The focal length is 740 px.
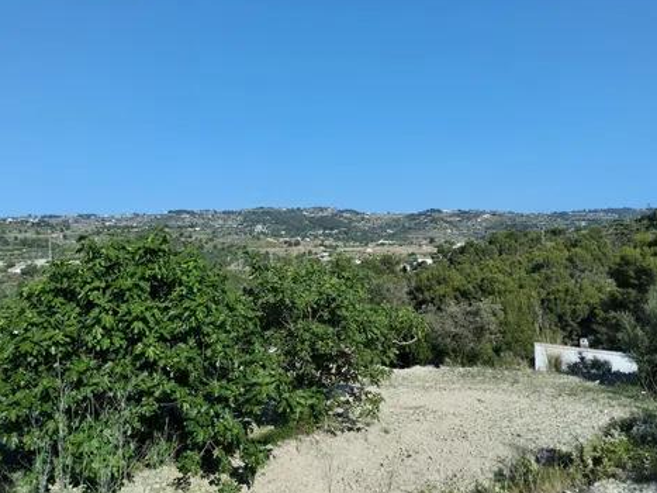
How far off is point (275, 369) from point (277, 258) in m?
3.58

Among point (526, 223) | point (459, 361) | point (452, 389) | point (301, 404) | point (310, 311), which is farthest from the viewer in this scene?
point (526, 223)

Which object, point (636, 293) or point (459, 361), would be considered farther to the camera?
point (636, 293)

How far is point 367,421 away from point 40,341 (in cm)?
463

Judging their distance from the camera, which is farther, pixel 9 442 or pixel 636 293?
pixel 636 293

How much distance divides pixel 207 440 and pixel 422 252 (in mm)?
46119

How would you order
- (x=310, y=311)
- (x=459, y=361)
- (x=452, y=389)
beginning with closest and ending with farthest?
(x=310, y=311)
(x=452, y=389)
(x=459, y=361)

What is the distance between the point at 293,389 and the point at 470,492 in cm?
258

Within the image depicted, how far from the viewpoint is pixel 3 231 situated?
110ft

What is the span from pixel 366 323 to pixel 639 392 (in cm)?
501

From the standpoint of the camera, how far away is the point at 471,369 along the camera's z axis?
14.4m

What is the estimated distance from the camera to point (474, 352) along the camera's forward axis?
1736 cm

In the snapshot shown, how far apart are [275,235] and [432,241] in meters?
17.0

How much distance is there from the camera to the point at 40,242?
2828 cm

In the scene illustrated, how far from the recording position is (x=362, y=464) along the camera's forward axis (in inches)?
329

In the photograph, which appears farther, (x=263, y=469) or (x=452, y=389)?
(x=452, y=389)

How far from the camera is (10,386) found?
6.43 m

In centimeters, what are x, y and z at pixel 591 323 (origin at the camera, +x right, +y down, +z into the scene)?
(839, 245, 2403)

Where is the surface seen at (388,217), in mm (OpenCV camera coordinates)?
(5693, -2718, 70222)

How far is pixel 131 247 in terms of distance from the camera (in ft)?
24.0

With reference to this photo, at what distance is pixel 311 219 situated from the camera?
58.1 metres

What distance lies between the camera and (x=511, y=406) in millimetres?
10791

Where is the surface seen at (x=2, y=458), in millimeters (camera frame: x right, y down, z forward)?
(-3013, 1955, 6812)
